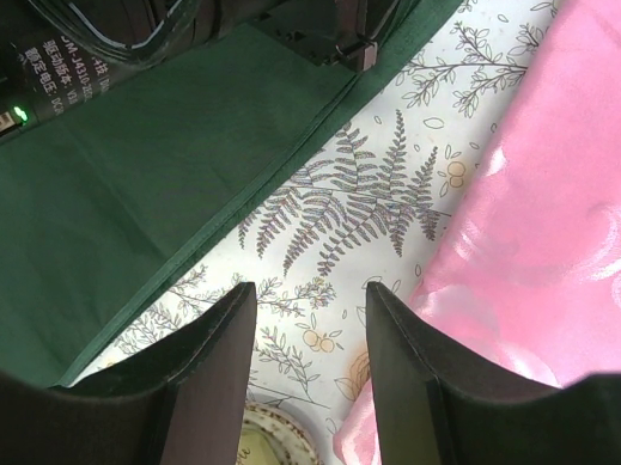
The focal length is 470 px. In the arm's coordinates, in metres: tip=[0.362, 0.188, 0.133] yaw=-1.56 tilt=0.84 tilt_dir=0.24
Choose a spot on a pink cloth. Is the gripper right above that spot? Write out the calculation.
Pink cloth: pixel (535, 281)
Spot straight below the gripper: (365, 255)
Offset right in the image ≈ 0.085 m
Offset up in the image ≈ -0.010 m
Image right, in the arm's axes = (cos(yaw), sin(yaw)) = (cos(-1.56), sin(-1.56)) = (0.011, -1.000)
Image up, in the arm's axes = (-sin(yaw), cos(yaw)) = (1.000, 0.011)
Move = offset right × image right + offset up × image up = 0.085 × (0.011, -1.000) + (-0.010) × (1.000, 0.011) = (-0.009, -0.085) m
New position = tip + move = (0.362, 0.188) + (-0.009, -0.085) = (0.353, 0.103) m
Length of the move = √((-0.009)² + (-0.085)²) = 0.085 m
Lined up (within 0.02 m)? 0.085 ≥ 0.02, so no
